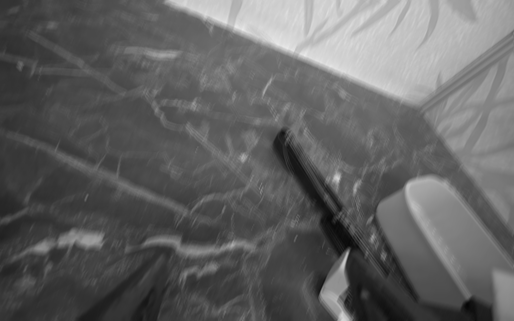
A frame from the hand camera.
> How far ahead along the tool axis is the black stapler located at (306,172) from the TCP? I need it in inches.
6.4 inches
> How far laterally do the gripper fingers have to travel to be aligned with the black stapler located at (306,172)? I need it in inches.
right by 3.0 inches
